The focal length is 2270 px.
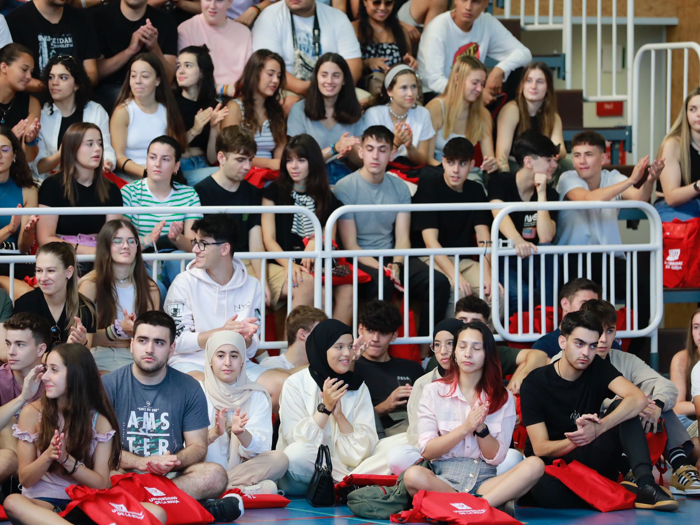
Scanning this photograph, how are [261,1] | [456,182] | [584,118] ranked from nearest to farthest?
[456,182]
[261,1]
[584,118]

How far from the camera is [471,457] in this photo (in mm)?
10913

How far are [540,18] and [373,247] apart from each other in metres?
7.70

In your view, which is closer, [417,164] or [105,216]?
[105,216]

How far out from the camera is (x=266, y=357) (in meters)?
13.7

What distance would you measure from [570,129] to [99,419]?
976 centimetres

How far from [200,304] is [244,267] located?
0.44 m

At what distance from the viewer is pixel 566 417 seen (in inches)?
456

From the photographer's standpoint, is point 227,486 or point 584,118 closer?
point 227,486

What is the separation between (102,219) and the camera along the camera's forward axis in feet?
44.8

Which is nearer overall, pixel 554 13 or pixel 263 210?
pixel 263 210

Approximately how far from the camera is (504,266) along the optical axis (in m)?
14.4

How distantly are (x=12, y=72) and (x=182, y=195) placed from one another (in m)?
1.84

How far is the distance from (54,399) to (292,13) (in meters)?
8.27

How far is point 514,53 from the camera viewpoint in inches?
739

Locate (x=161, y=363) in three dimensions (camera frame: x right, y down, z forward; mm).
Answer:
(-900, 481, 10875)

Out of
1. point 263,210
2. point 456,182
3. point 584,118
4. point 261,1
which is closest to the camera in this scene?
point 263,210

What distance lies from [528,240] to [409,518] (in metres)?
5.13

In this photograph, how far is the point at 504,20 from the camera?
2074cm

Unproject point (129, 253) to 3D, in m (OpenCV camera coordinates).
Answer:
(-1.19, -0.05, 12.31)

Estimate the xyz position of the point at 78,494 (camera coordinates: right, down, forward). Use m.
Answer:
(-1.14, 0.98, 9.59)

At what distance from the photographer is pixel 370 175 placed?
1538 centimetres

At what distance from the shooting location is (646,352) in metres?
15.1
